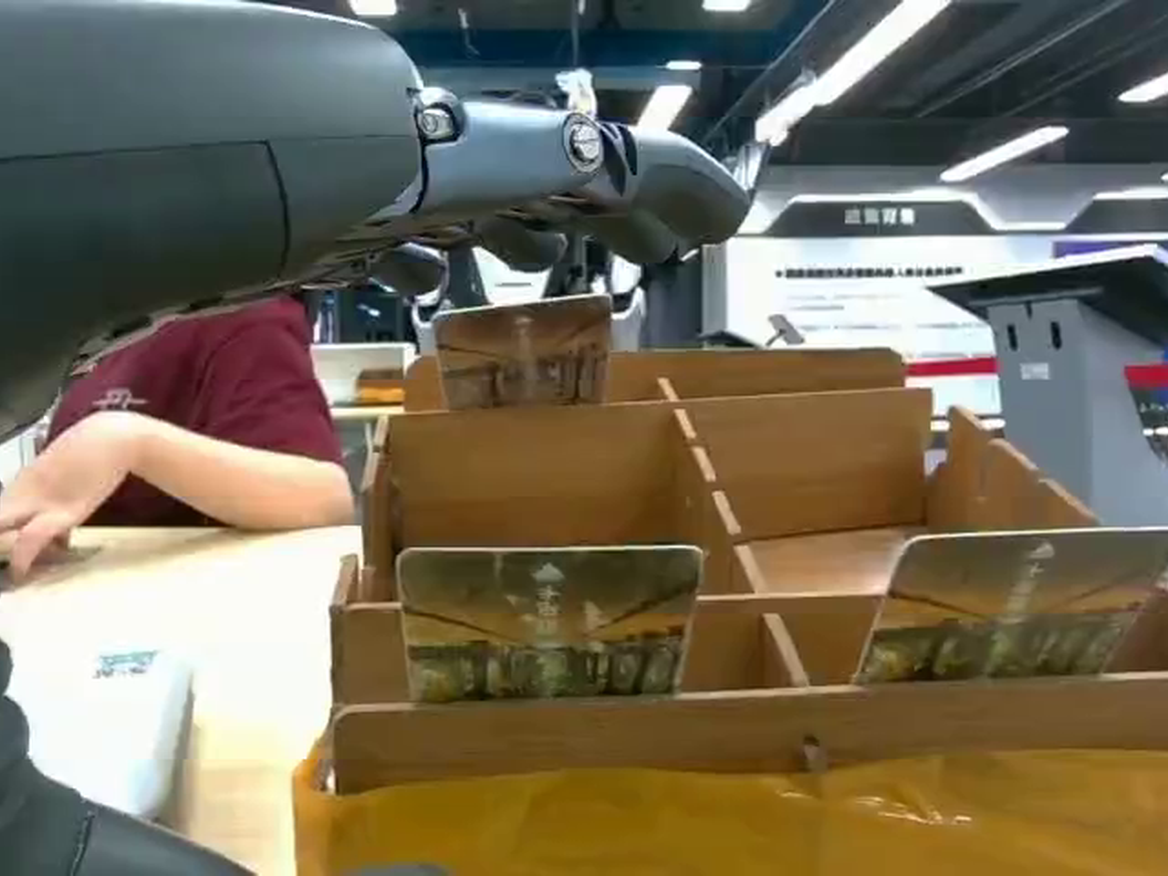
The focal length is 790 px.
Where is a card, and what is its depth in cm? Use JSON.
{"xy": [500, 612], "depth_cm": 14.2}
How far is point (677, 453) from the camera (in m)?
0.268
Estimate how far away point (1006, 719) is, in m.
0.156
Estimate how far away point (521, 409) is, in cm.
26.3
